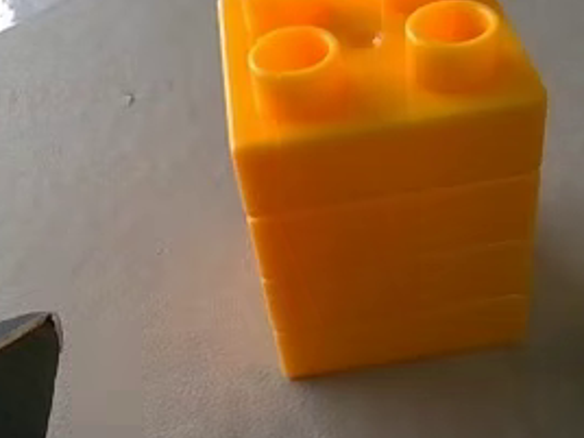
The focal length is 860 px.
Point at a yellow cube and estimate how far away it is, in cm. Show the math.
Location: (386, 155)
Edges: (237, 174), (546, 122)
Size in the image = √((546 − 237)² + (174 − 122)²) = 313 px
Real size ≈ 3.2 cm
Distance from the camera = focal length × real size / size in the image = 860 × 3.2 / 313 = 8.8 cm
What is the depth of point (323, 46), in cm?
9.0
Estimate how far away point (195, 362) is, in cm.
11.7
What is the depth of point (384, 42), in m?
0.095
